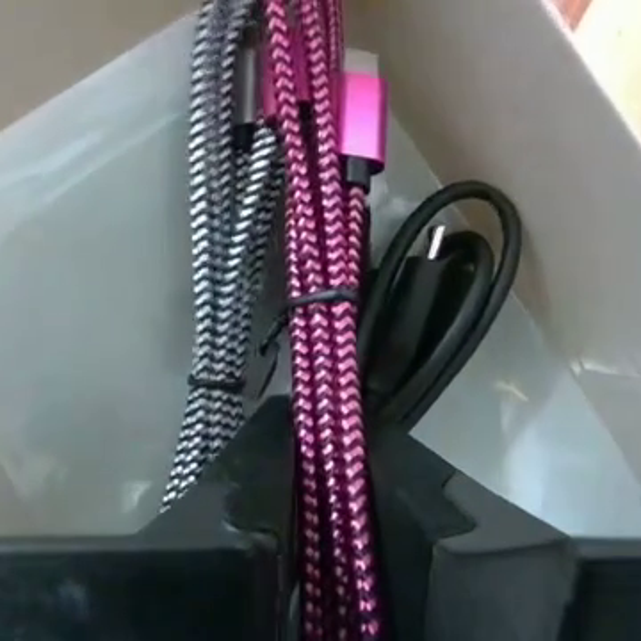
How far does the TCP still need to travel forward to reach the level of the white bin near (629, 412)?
roughly 2.1 cm
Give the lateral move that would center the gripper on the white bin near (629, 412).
right 7.1 cm
